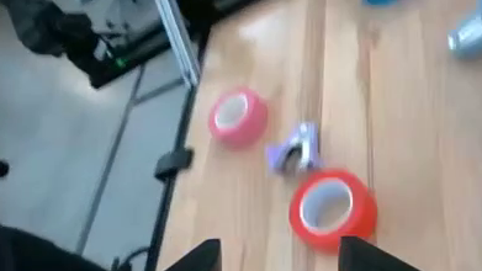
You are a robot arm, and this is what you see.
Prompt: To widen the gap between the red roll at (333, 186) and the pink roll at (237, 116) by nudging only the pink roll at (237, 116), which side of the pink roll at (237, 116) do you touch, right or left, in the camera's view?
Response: Right

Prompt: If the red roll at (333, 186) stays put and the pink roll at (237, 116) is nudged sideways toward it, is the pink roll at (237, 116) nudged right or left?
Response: Right

